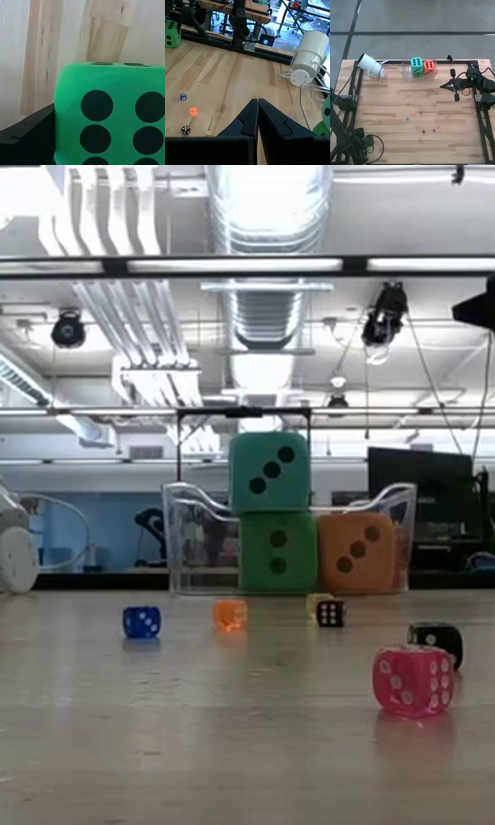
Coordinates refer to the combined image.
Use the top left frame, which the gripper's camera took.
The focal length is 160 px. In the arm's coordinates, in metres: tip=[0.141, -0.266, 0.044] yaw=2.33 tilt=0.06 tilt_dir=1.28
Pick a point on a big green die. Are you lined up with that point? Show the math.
Big green die: pixel (119, 116)
Going straight down, the gripper lands at: (119, 106)
Gap right in the picture: about -0.003 m
Gap up in the picture: about 0.010 m (measured in the arm's xy plane; from this camera angle, the point appears below the landing spot)
Picture right, in the arm's axes = (cos(yaw), sin(yaw)) = (cos(2.33), sin(2.33)) = (-0.688, 0.725)
Picture up, in the arm's axes = (-sin(yaw), cos(yaw)) = (-0.725, -0.688)
Move = gap right * picture right + gap up * picture up = -0.003 * (-0.688, 0.725) + 0.010 * (-0.725, -0.688) = (-0.005, -0.009) m
Target = tip + move = (0.141, -0.266) + (-0.005, -0.009) = (0.136, -0.275) m
Length of the move = sqrt((-0.005)^2 + (-0.009)^2) = 0.010 m
Lined up (within 0.02 m)? 0.010 < 0.02, so yes
